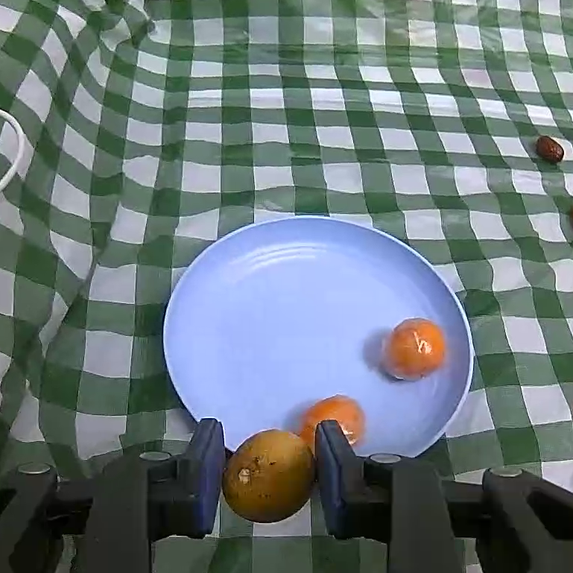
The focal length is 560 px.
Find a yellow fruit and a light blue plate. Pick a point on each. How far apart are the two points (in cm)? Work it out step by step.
Yellow fruit: at (270, 471), depth ≈ 12.5 cm
Light blue plate: at (278, 320), depth ≈ 37.9 cm
Difference in the image plane ≈ 2.6 cm
Depth difference = 37.9 - 12.5 = 25.4 cm
Total distance = √(difference in the image plane² + depth difference²) = √(2.6² + 25.4²) = 25.5 cm
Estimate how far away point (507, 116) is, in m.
0.55
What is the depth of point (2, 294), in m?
0.28
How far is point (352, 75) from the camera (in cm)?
57.6
